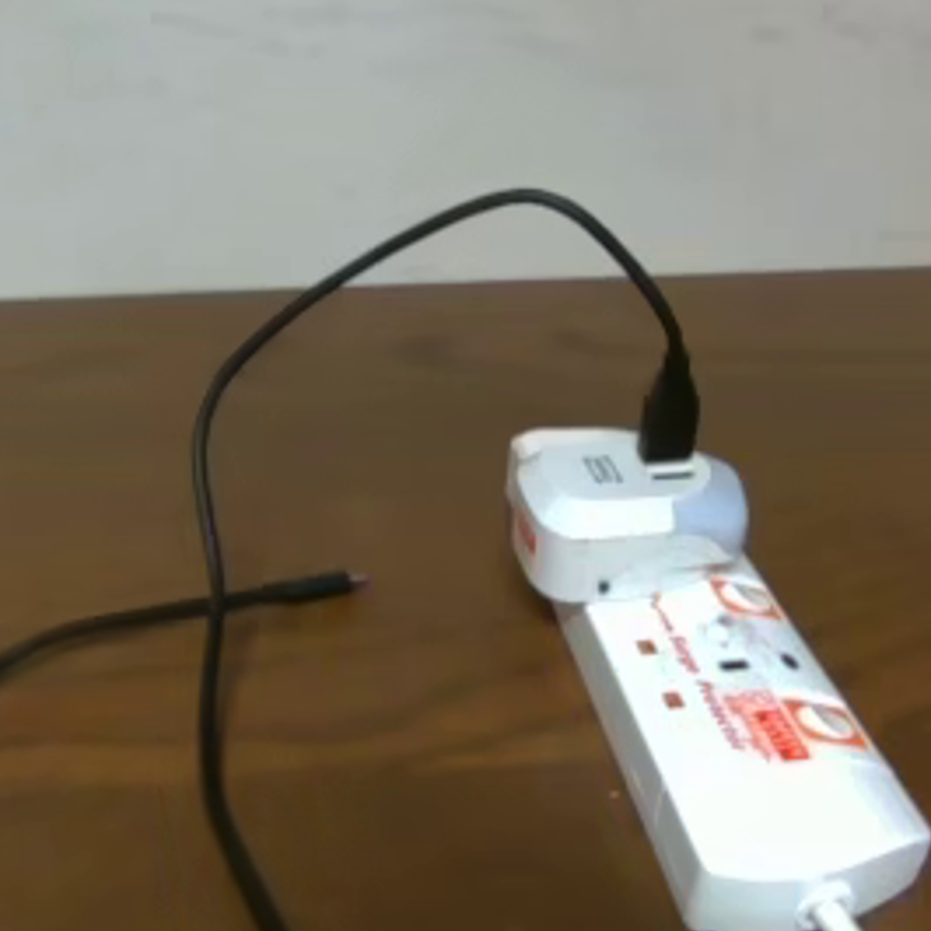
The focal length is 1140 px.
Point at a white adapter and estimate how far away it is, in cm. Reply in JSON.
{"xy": [782, 820], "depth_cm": 27.6}
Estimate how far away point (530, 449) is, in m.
0.380
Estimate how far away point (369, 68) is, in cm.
56.1
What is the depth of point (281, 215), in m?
0.595
